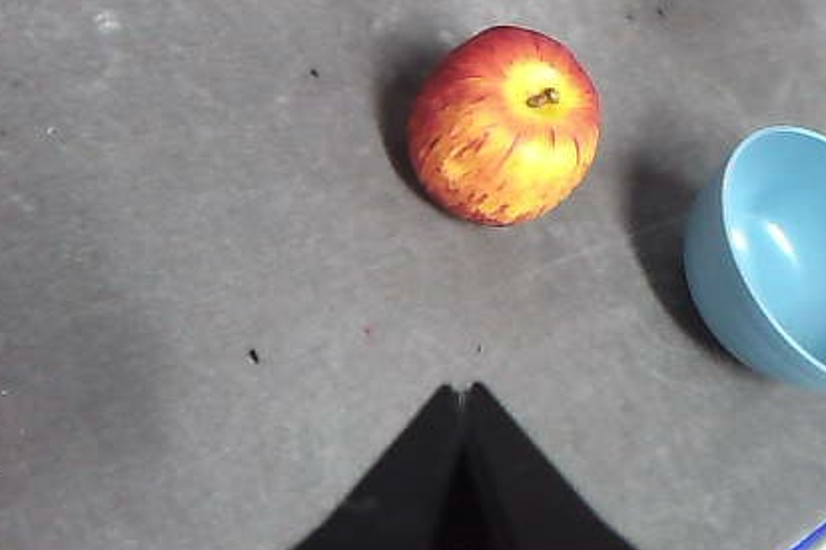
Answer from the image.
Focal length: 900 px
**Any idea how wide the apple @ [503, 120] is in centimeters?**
~7.8 cm.

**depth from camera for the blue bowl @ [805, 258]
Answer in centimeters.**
~44.3 cm.

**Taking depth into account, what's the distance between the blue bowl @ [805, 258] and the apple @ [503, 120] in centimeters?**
~19.7 cm.

